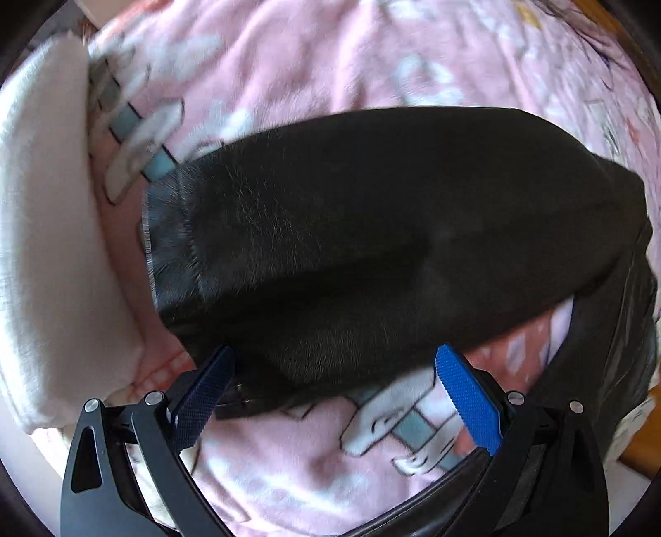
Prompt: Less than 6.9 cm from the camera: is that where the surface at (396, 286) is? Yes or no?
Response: no

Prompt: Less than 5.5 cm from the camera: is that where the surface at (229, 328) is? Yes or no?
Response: no

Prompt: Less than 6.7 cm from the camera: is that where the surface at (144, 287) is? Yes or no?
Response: no

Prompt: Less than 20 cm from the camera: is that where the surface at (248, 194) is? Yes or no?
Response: yes

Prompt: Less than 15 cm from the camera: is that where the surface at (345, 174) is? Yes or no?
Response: yes

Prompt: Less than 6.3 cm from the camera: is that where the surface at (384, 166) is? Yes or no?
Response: no

